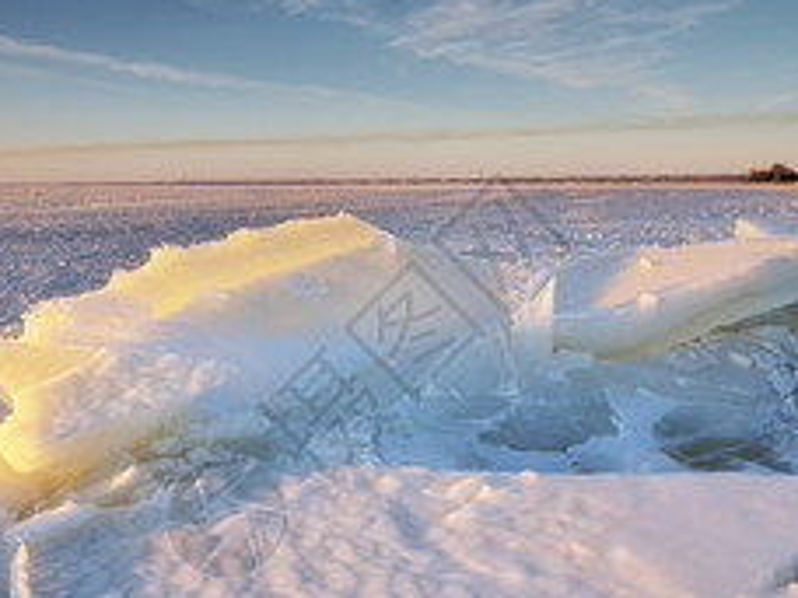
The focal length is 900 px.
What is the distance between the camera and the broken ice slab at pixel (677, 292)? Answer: roughly 316.9 cm
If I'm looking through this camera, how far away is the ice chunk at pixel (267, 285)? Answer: roughly 283.0 cm
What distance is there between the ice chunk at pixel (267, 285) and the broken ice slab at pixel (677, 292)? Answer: roughly 144.3 cm
